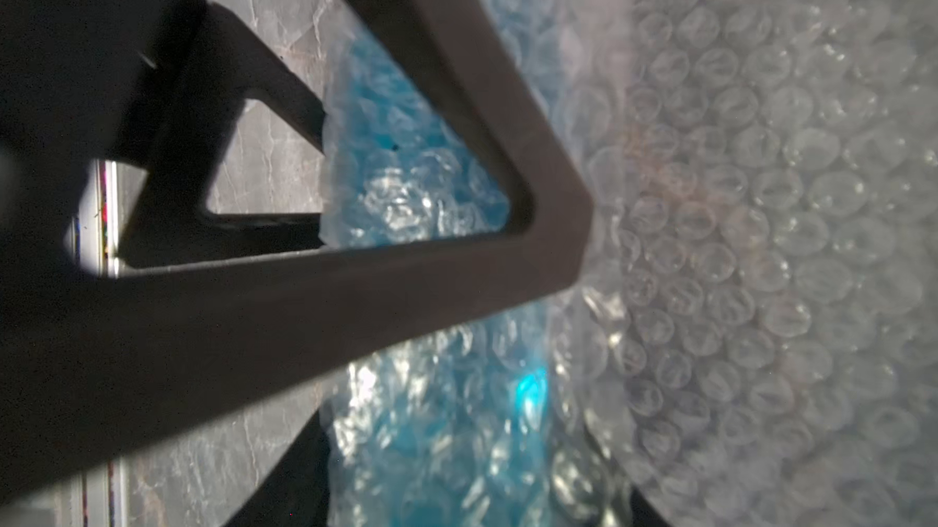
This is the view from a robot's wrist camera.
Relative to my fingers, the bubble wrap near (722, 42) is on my right.
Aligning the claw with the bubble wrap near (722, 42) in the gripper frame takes 7.3 centimetres to the right and 8.4 centimetres up.
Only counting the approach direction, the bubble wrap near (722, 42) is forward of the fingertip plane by 3.8 centimetres.
